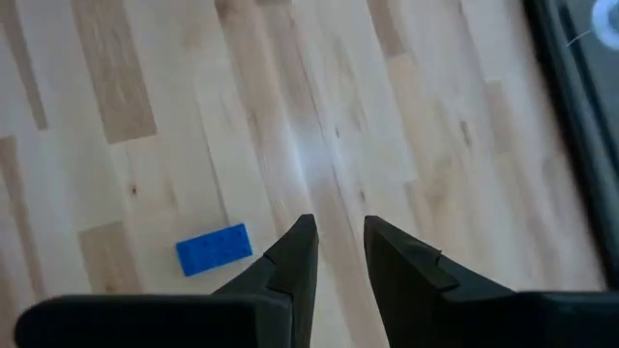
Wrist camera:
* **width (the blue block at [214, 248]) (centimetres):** 3
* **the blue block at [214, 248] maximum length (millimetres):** 66
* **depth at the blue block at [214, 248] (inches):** 12
